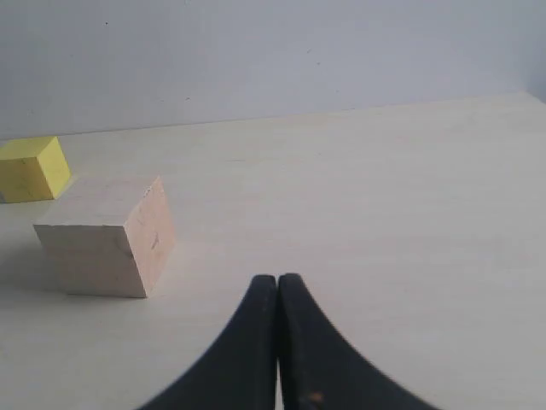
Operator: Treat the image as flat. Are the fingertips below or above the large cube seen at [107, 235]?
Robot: below
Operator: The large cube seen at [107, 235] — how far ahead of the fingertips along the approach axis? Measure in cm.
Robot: around 19.4 centimeters
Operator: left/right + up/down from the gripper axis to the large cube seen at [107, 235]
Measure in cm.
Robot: 12.7 centimeters left / 7.5 centimeters down
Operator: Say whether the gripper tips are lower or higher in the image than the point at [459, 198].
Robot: lower
